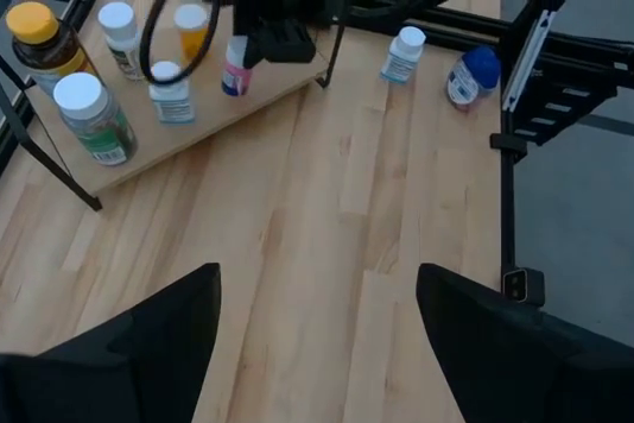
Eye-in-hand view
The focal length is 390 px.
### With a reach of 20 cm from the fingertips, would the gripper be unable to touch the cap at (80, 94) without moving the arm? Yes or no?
Yes.

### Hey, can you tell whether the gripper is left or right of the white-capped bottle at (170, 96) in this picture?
right

